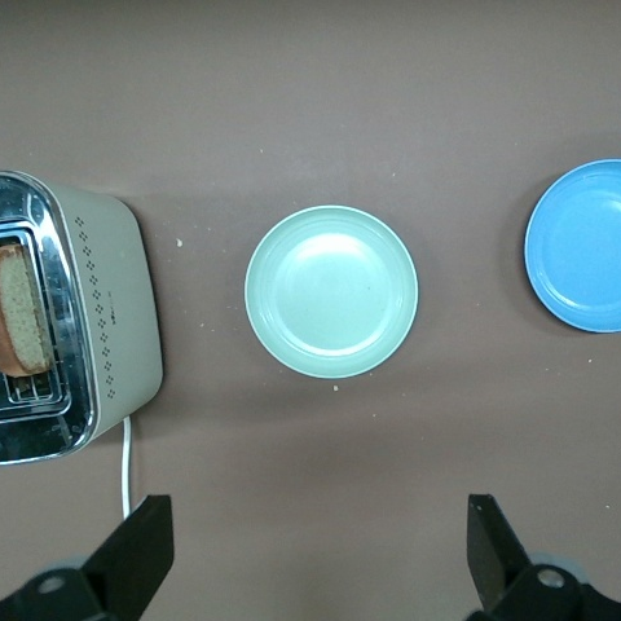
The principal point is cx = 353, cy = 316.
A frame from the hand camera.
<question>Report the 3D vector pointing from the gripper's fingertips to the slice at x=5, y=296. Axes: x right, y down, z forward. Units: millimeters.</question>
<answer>(-255, -77, 216)</answer>
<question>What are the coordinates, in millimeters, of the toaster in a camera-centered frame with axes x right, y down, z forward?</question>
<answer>(-239, -68, 437)</answer>
